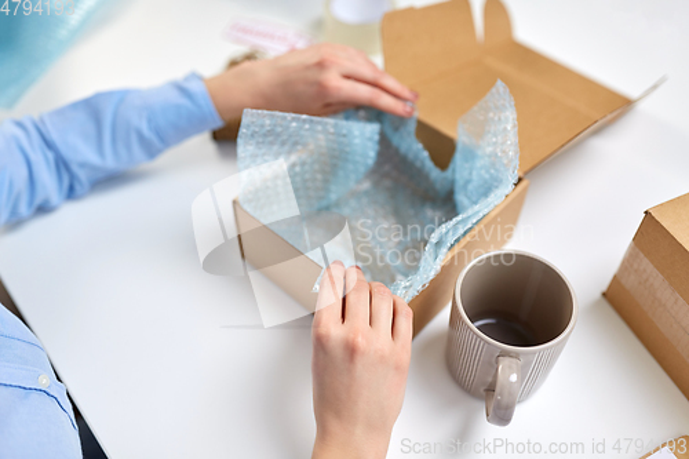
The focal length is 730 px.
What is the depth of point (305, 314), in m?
0.567
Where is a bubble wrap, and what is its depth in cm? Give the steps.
Location: (381, 184)
Endpoints: (243, 181), (513, 186)
Size in the image = √((513 − 243)² + (186 − 181)²) = 270 px
Physical size ≈ 22.7 cm
Depth = focal length × physical size ÷ size in the image = 730 × 22.7 ÷ 270 = 61.4 cm
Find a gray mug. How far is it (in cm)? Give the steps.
Location: (507, 328)
Endpoints: (488, 421), (525, 252)
Size in the image = √((525 − 488)² + (421 − 252)²) = 173 px
Physical size ≈ 12.1 cm
Depth = focal length × physical size ÷ size in the image = 730 × 12.1 ÷ 173 = 51.1 cm
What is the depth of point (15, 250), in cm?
60.3
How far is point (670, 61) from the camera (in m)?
0.748
